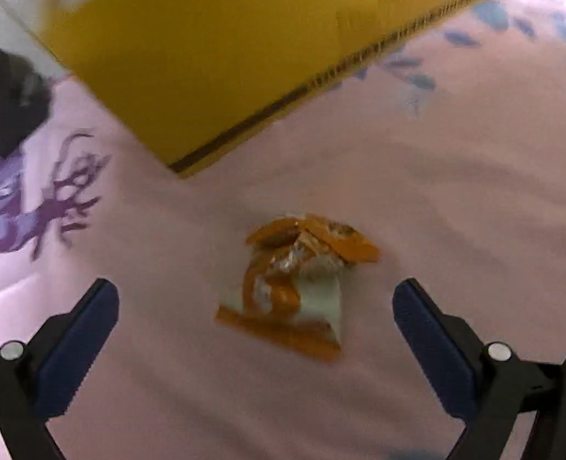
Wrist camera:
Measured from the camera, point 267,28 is 0.133 meters away.
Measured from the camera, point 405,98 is 0.173 meters away.
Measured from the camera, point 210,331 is 0.158 meters away.
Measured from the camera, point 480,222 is 0.143 meters away.
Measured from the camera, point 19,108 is 0.235 meters away.
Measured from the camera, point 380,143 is 0.169 meters away.
